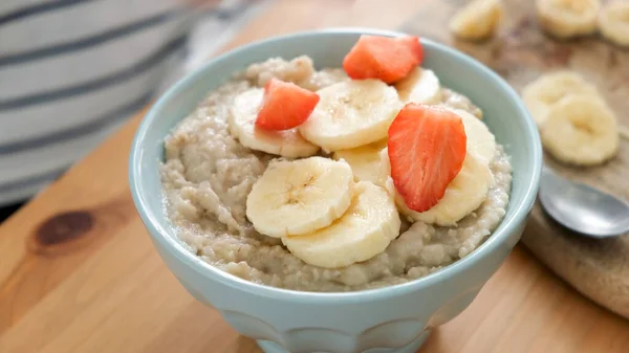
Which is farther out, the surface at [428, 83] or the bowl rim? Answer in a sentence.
The surface at [428, 83] is further away.
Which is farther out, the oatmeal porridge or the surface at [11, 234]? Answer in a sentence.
The surface at [11, 234] is further away.
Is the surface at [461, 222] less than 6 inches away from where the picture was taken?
Nope.
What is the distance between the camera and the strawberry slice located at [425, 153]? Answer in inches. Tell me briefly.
Looks like 12 inches.
